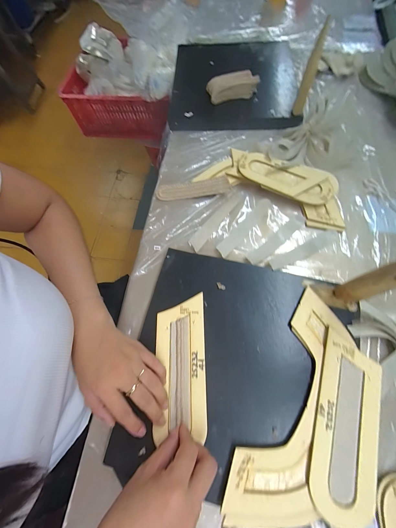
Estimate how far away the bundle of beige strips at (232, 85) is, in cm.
50.7
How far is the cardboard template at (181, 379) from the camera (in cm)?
31.0
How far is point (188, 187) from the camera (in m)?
0.434
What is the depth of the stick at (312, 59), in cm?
42.5
